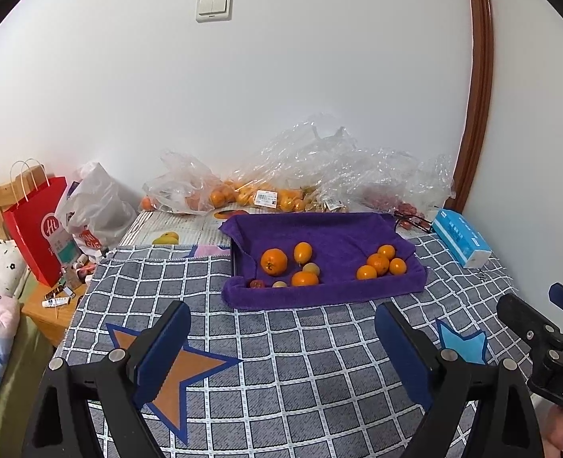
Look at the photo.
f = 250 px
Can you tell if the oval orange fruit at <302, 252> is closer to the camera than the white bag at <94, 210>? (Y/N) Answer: Y.
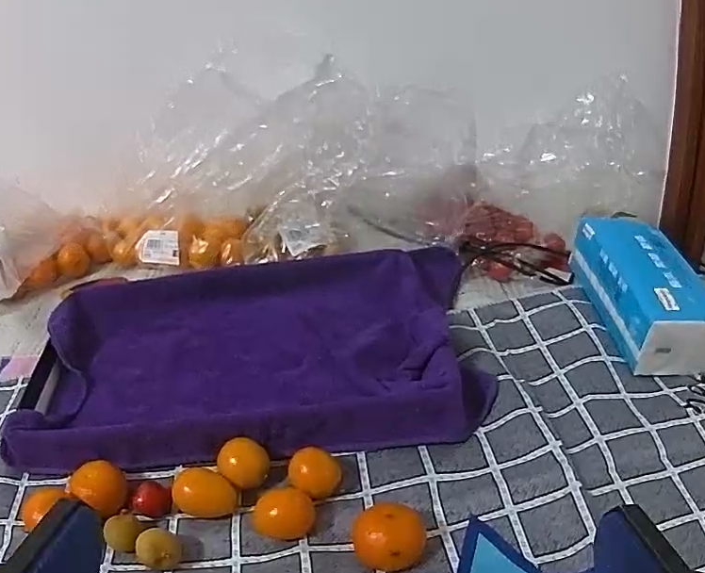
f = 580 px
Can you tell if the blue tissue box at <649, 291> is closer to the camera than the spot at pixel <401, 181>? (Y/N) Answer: Y.
